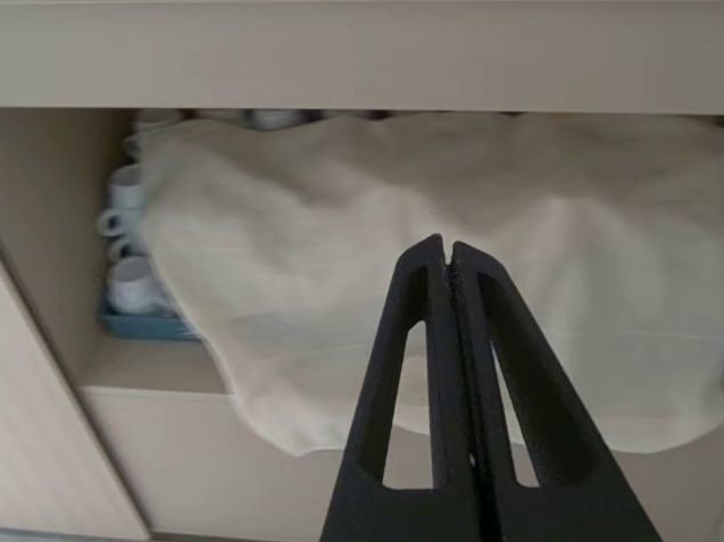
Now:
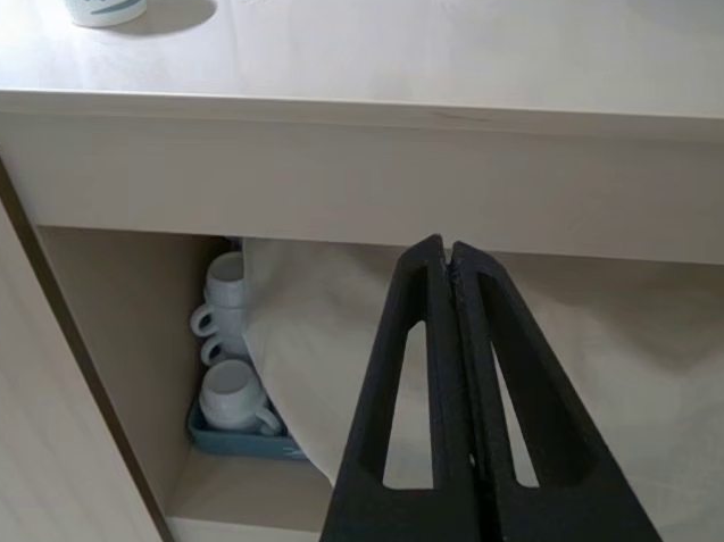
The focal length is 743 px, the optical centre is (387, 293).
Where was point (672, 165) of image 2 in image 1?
[381, 24]
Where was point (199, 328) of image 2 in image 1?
[106, 229]
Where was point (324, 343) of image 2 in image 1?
[201, 229]
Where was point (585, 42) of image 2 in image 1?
out of view
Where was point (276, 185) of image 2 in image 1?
[103, 59]
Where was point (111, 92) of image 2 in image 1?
out of view
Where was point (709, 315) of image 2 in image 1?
[512, 190]
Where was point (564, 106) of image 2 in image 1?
out of view
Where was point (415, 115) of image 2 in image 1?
out of view
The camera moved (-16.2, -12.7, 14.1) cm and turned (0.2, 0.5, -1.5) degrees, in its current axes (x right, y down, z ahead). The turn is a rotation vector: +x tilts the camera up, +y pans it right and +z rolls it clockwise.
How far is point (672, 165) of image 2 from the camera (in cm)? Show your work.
Match in image 1: (381, 24)
Lens distortion: small
With the camera's turn undone = (381, 24) rotated by (-0.2, -0.5, 1.5) degrees = (382, 27)
Shift in x = 382 - 672 = -290 px
Pixels from centre = 382 - 387 = -5 px
Depth = (focal length * move right - pixels from centre * move ahead) / shift = (743 * (-16.2) - (-5) * 14.1) / (-290) = (-12036.6 - (-70.5)) / (-290) = -11966.1 / (-290) = 41.3 cm
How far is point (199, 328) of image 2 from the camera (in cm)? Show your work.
Match in image 1: (106, 229)
Lens distortion: small
With the camera's turn undone = (106, 229) rotated by (-0.2, -0.5, 1.5) degrees = (100, 224)
Shift in y = 224 - 328 = -104 px
Pixels from centre = 224 - 293 = -69 px
Depth = (focal length * move down - pixels from centre * move ahead) / shift = (743 * (-12.7) - (-69) * 14.1) / (-104) = (-9436.1 - (-972.9)) / (-104) = -8463.2 / (-104) = 81.4 cm
